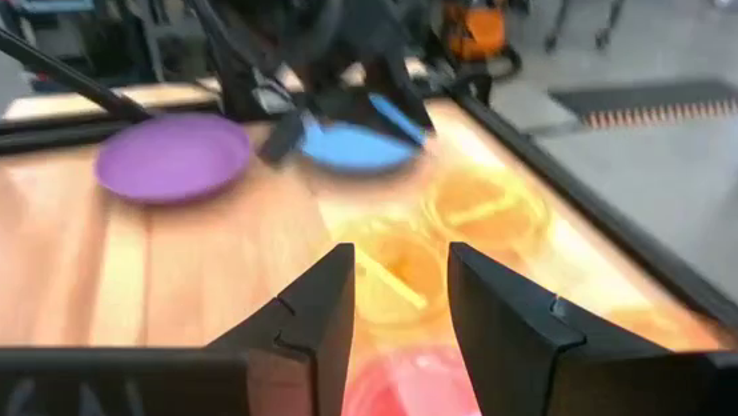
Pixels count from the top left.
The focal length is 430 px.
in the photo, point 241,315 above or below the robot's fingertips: Below.
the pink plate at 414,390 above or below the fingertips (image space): Below.
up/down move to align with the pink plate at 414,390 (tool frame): 20 cm down.
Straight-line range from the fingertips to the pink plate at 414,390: 25 cm.
